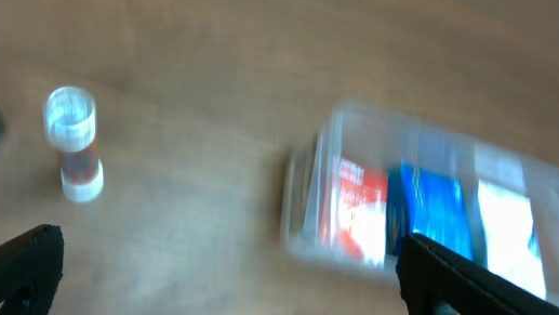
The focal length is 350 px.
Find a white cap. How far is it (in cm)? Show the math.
Pixel: (80, 192)
Endpoints: (63, 191), (103, 178)
Apparent size = √((103 - 63)² + (191 - 178)²) = 42 px
Real size ≈ 3.5 cm
Depth = focal length × real size / apparent size = 350 × 3.5 / 42 = 29.2 cm
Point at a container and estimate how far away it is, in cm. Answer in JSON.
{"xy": [385, 142], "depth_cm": 35.5}
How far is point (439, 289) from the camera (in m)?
0.077
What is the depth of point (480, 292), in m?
0.065
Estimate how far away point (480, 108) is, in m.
0.519
